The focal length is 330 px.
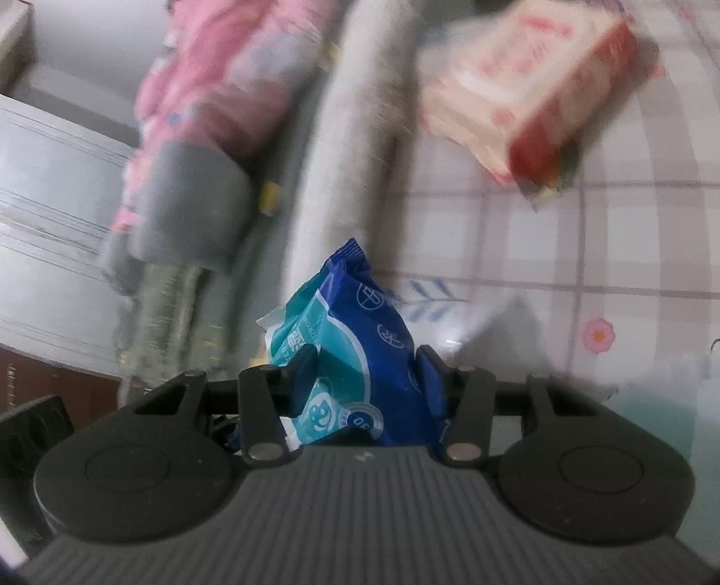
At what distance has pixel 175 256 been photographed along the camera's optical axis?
14.84 inches

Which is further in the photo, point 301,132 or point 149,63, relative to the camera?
point 149,63

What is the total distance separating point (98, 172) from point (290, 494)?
286.6 cm

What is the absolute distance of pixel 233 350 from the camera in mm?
355

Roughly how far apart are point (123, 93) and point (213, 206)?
324.3cm

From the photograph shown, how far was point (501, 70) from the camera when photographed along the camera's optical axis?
20.5 cm

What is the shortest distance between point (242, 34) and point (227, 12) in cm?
12.3

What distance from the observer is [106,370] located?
6.237ft

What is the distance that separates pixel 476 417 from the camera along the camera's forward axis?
0.068 meters

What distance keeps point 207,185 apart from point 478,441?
40.4 centimetres

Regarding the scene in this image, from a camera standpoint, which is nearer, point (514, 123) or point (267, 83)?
point (514, 123)

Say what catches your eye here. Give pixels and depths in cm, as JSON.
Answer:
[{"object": "checked sheet", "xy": [455, 338], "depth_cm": 23.7}, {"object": "pink tissue pack", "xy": [527, 86], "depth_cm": 18.7}, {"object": "blue wipes pack", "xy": [360, 351], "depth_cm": 11.9}]

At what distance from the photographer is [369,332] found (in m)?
0.124

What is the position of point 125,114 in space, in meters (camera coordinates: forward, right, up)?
(2.268, -2.259, 1.524)

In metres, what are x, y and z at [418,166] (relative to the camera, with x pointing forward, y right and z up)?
(0.298, 0.047, 0.103)

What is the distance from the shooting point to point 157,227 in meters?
0.351

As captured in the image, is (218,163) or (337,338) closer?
(337,338)

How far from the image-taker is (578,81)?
16.5 centimetres
